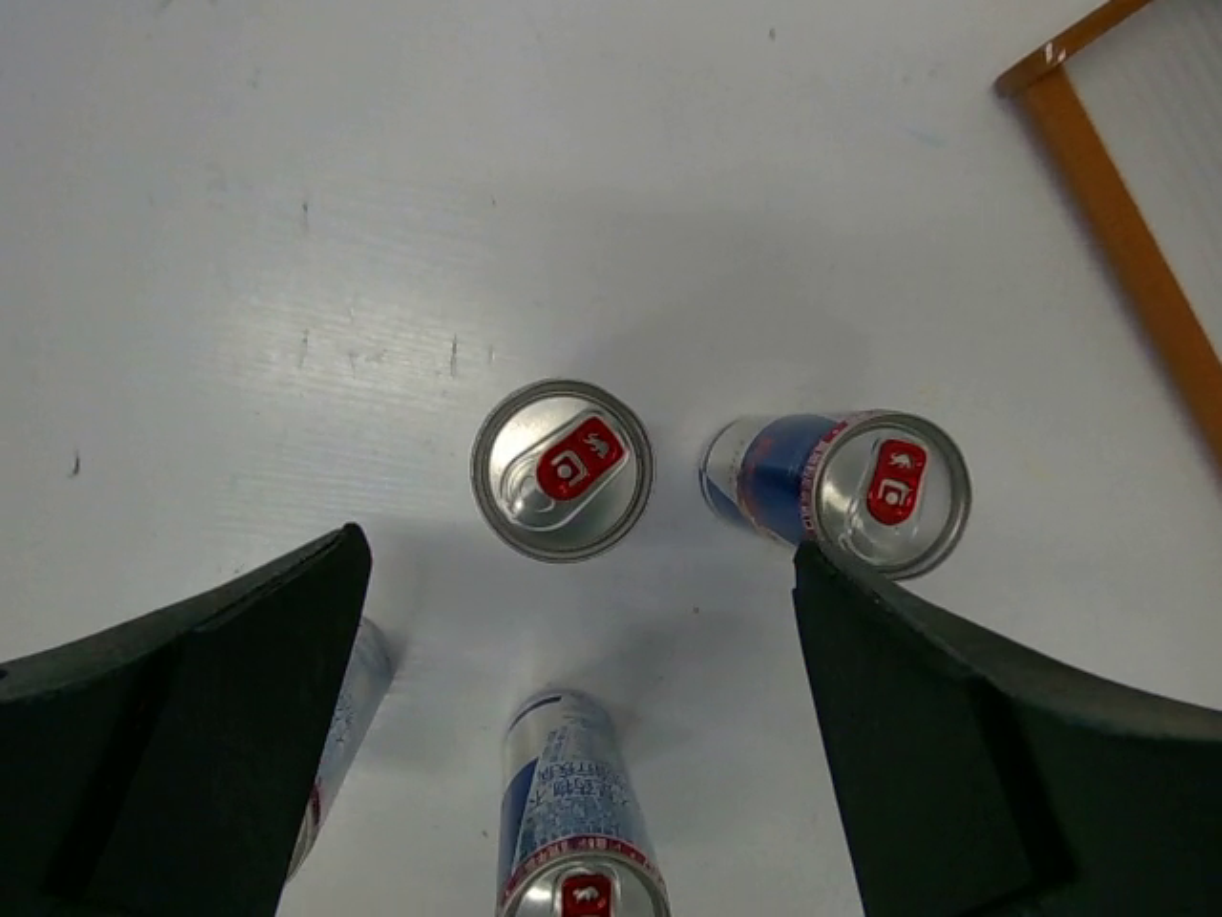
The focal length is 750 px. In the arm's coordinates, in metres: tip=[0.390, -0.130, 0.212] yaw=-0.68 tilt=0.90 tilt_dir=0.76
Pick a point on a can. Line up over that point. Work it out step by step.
Can: at (562, 457)
Spot straight below the gripper: (551, 528)
Error right in the image: about 0.003 m
Error up in the image: about 0.020 m
Image right, in the arm's axes = (cos(yaw), sin(yaw)) = (cos(-0.68), sin(-0.68)) = (0.778, -0.629)
Image up, in the arm's axes = (-sin(yaw), cos(yaw)) = (0.629, 0.778)
Move = error right * image right + error up * image up = 0.003 * (0.778, -0.629) + 0.020 * (0.629, 0.778) = (0.015, 0.014) m
New position = tip + move = (0.390, -0.130) + (0.015, 0.014) = (0.405, -0.116) m
Length of the move = sqrt(0.015^2 + 0.014^2) = 0.021 m
Lined up before the move (within 0.02 m)? 0.021 >= 0.02, so no
